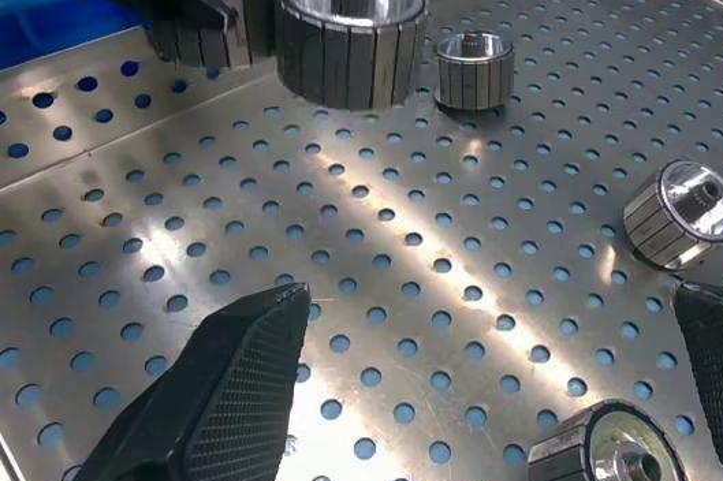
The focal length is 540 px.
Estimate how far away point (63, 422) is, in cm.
16.1
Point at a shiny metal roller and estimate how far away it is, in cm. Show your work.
Position in the image: (474, 60)
Edges: (475, 30), (475, 110)
Apparent size = 110 - 30 = 80 px
Physical size ~ 4.1 cm
Depth = focal length * physical size / apparent size = 540 * 4.1 / 80 = 27.7 cm
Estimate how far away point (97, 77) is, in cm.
20.7
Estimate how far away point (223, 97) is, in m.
0.251
